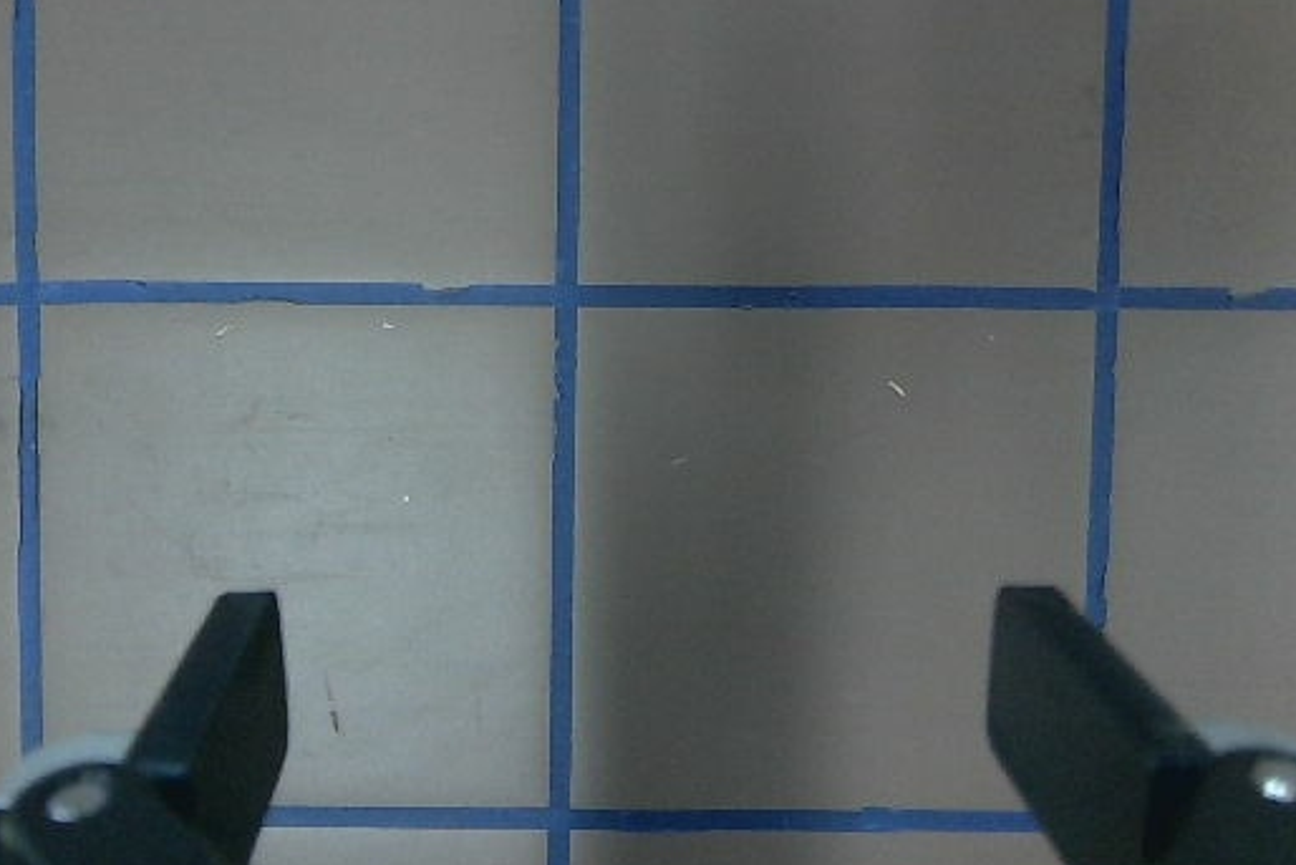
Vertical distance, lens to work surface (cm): 52.3
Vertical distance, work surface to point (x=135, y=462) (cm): 0.0
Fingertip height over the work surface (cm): 36.6
